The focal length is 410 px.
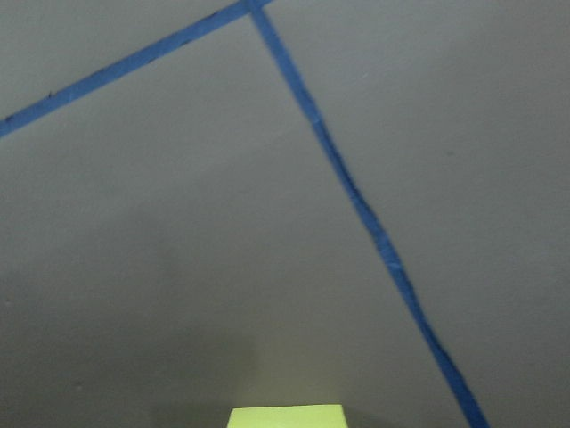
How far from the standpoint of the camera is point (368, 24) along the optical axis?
25.1 centimetres

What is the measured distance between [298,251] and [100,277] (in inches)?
4.60

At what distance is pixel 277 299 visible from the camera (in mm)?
240

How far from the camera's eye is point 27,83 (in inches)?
9.83

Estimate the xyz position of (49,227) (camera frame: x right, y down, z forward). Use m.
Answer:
(-0.139, 0.007, 0.244)

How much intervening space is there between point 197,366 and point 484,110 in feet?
0.743

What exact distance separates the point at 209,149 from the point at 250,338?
11.3cm

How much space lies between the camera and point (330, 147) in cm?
24.6

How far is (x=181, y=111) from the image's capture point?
24.8 centimetres

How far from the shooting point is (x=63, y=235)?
0.799 feet

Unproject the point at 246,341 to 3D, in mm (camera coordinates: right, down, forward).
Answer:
(-23, 72, 239)

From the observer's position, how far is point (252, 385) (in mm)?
237

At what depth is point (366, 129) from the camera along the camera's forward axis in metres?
0.246

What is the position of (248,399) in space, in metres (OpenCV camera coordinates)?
(-0.021, 0.105, 0.236)

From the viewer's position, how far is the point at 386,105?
24.7cm

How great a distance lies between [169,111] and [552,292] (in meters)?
0.248

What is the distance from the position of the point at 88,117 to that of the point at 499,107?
9.67 inches

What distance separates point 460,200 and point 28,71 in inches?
10.66
